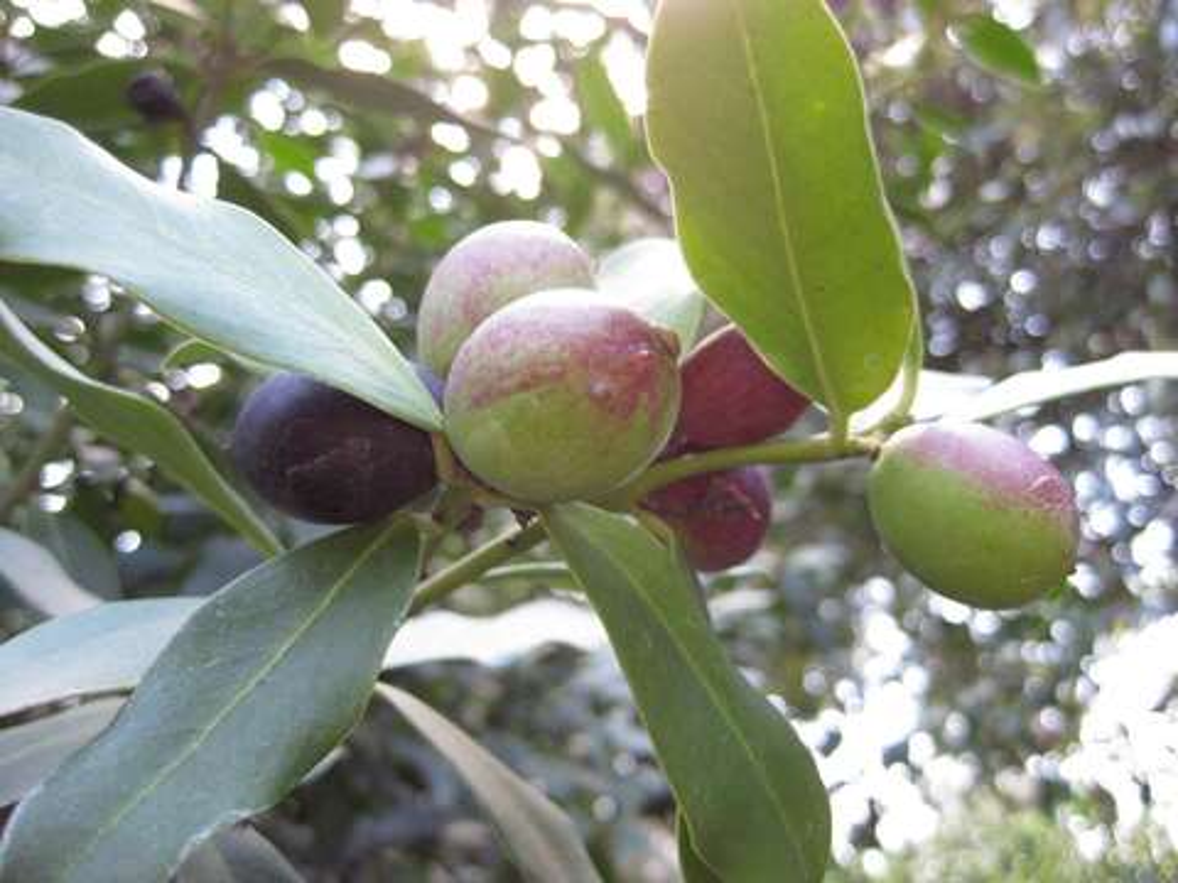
What does the round fruit at (563, 398) measure across? Give it in millimeters.
Answer: 19 mm
How long is the berry cluster at (631, 413) in actual size? Give it in millimeters.
Answer: 70 mm
